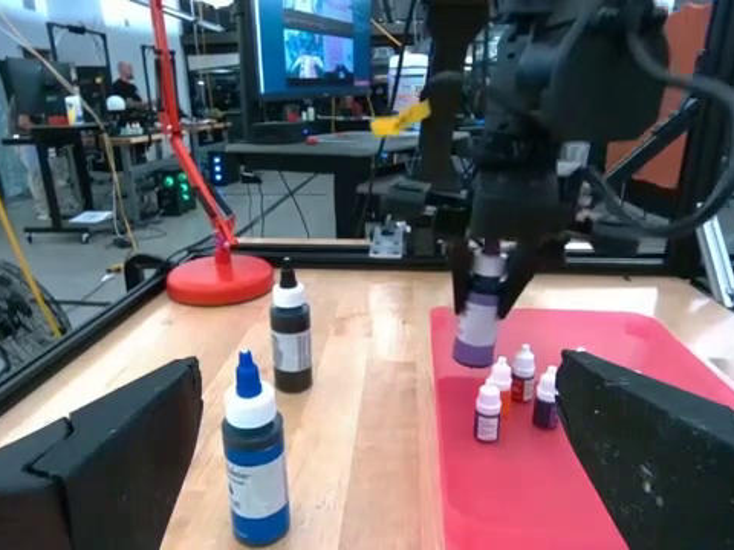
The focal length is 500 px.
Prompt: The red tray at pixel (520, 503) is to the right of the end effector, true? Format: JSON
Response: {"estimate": true}

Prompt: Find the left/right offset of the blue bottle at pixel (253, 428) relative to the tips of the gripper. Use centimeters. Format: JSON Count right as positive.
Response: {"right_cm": -5.2}

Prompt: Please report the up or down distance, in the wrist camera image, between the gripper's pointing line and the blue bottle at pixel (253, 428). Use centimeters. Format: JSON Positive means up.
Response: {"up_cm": -11.0}

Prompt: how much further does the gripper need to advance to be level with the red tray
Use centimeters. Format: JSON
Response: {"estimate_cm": 15.5}

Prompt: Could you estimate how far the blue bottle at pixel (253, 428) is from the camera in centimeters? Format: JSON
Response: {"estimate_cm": 26.5}

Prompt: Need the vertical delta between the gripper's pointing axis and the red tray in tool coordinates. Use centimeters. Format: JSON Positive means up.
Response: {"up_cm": -19.1}

